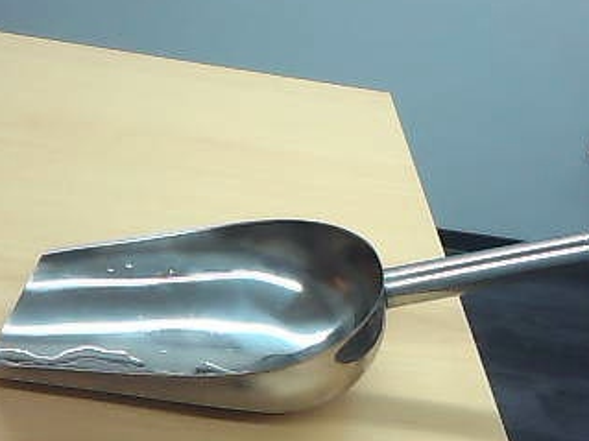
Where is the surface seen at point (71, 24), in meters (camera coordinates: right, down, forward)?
(-0.459, -0.404, 1.760)

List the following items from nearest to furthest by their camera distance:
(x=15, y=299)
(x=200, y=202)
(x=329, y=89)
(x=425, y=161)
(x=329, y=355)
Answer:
(x=329, y=355), (x=15, y=299), (x=200, y=202), (x=329, y=89), (x=425, y=161)

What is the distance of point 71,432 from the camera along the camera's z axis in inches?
13.50

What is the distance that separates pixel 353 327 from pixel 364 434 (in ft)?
0.151

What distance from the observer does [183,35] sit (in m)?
1.785

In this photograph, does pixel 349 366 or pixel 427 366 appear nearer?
pixel 349 366

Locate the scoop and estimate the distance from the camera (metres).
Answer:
[216, 316], 0.391 metres

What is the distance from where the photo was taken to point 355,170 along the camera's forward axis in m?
0.611

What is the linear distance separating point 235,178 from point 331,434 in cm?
24.1

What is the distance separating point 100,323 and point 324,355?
0.107m

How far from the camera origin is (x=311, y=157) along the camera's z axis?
61.8cm

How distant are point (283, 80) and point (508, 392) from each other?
3.657 feet

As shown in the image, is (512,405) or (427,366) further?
(512,405)

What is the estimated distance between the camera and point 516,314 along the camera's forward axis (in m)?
1.940

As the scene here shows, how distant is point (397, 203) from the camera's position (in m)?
0.572

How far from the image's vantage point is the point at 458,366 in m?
0.423

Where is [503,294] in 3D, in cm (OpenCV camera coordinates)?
(50.5, 17.9, 200.7)

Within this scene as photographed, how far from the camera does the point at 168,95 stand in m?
0.682
